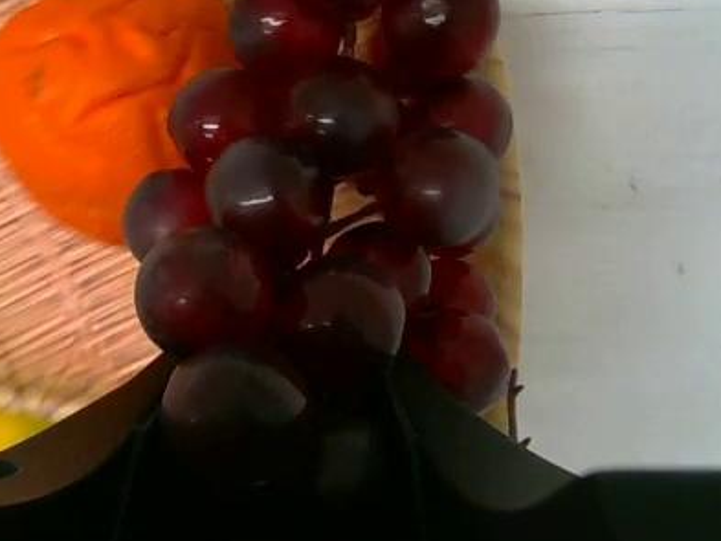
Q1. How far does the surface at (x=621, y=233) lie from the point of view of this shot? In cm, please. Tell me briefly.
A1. Around 20.2 cm.

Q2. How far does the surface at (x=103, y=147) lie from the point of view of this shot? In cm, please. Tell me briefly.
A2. Around 15.0 cm.

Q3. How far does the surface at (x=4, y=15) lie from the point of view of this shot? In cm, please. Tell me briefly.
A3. Around 18.9 cm.

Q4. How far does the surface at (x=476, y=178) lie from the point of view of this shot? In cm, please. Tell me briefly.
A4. Around 12.3 cm.

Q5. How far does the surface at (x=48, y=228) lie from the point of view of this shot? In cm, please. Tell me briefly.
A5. Around 21.6 cm.

